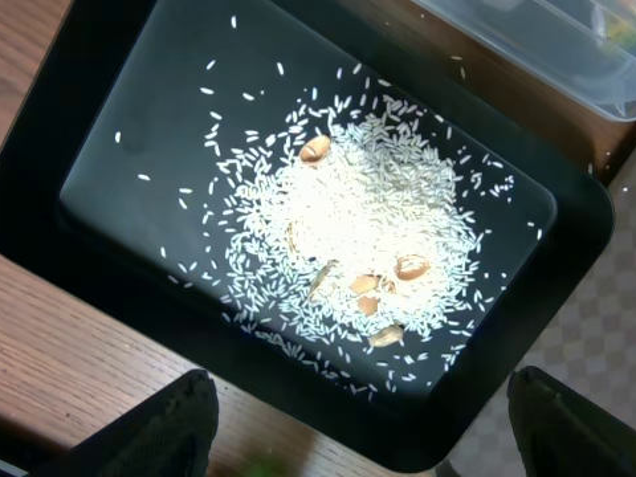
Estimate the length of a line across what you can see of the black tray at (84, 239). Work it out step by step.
Real size ~ 27.1 cm
Opposite edges: (45, 59), (537, 334)
Size in pixels = sqrt((537 - 45)**2 + (334 - 59)**2) = 564 px
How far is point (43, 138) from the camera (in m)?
0.212
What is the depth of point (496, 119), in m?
0.205
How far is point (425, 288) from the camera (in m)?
0.252
